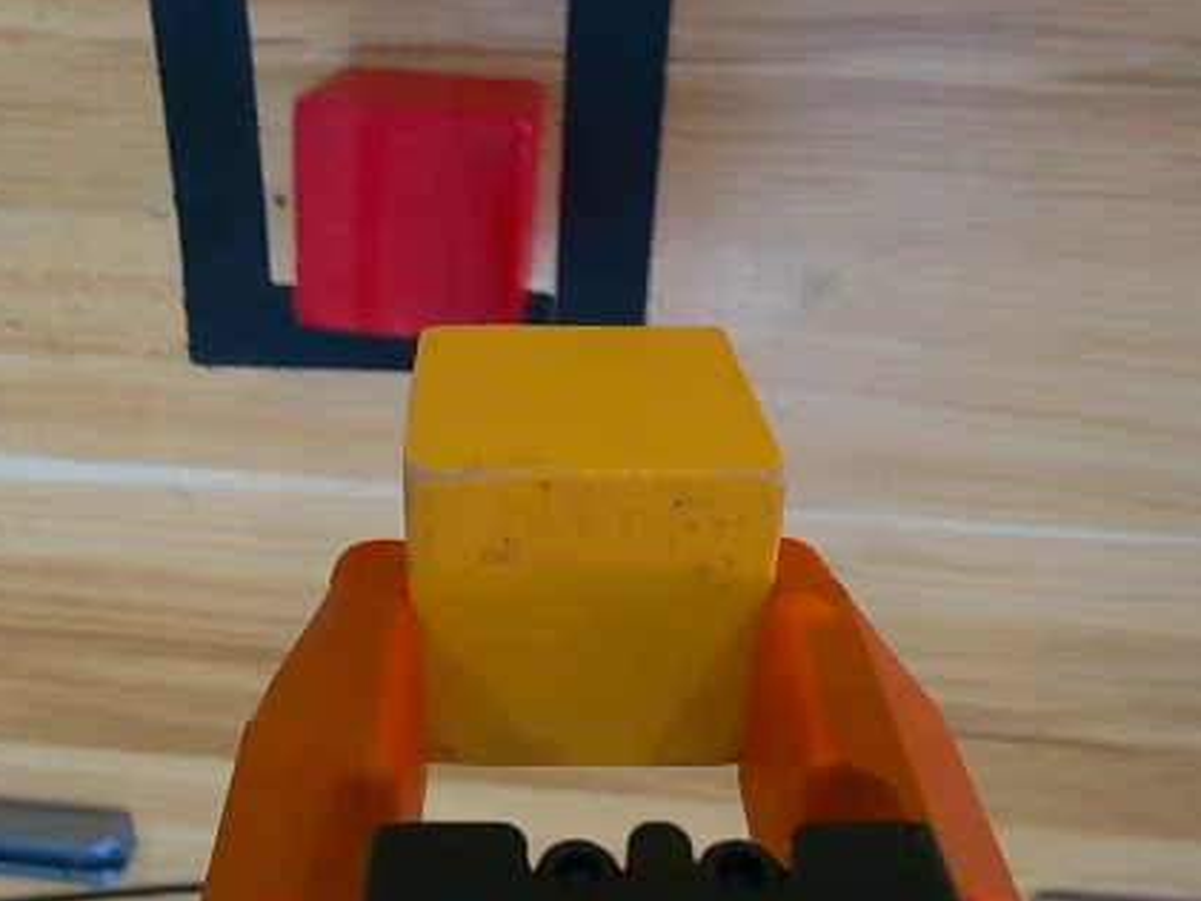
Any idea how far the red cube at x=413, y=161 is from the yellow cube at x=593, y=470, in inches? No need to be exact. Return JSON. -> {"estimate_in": 4}
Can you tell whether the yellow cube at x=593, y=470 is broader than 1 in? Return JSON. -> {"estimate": true}
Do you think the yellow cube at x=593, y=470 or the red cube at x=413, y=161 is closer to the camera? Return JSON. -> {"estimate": "yellow cube"}
